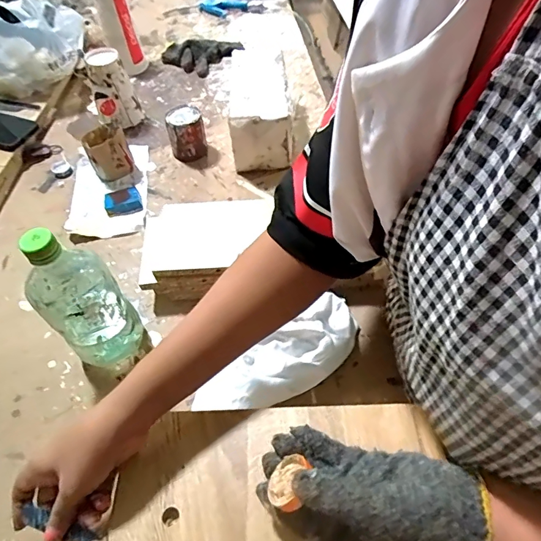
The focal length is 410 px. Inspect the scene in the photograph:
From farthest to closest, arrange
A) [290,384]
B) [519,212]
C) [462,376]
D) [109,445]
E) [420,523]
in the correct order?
[290,384] > [109,445] > [420,523] > [462,376] > [519,212]

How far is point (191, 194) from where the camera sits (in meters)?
0.71

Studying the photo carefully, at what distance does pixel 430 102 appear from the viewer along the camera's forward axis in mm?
220

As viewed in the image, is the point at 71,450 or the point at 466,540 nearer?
the point at 466,540

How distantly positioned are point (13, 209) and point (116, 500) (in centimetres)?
54.8

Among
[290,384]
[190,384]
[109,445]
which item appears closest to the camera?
[109,445]

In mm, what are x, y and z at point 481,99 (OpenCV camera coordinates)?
(102, -83, 200)

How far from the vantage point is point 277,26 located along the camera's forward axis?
1081 millimetres

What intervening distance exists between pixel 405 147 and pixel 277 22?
3.398 ft

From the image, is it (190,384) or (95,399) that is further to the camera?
(95,399)

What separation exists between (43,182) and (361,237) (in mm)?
667

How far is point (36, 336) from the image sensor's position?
22.13 inches

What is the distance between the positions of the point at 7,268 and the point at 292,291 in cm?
49.0

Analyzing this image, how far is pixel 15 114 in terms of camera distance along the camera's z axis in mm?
832

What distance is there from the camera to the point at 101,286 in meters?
0.43

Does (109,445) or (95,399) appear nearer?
(109,445)

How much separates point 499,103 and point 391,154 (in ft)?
0.21

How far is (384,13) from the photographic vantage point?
0.21 m

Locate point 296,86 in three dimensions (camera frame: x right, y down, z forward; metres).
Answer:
(0.057, -0.404, 0.909)

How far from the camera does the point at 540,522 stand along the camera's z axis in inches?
10.99

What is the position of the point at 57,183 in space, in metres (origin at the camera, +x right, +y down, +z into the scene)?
(-0.390, -0.159, 0.757)

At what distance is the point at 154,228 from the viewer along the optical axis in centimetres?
61.0
